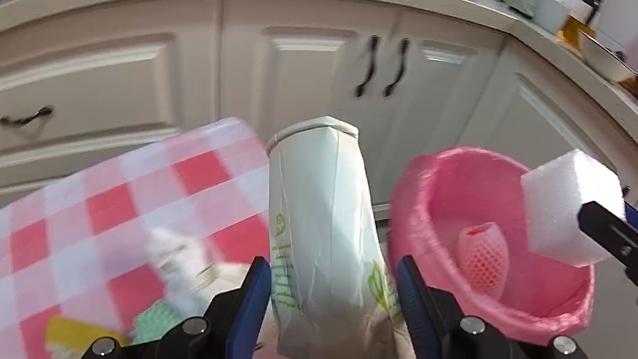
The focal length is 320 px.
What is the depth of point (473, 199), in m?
0.41
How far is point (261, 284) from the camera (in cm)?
10.0
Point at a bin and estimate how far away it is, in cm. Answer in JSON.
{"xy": [440, 207], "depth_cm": 41.2}
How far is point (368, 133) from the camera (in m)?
0.70
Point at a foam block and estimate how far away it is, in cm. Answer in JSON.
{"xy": [570, 201], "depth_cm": 15.6}
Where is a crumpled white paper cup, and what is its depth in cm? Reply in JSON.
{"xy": [326, 238], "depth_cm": 10.1}
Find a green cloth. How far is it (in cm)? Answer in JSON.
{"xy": [152, 322], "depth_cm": 18.5}
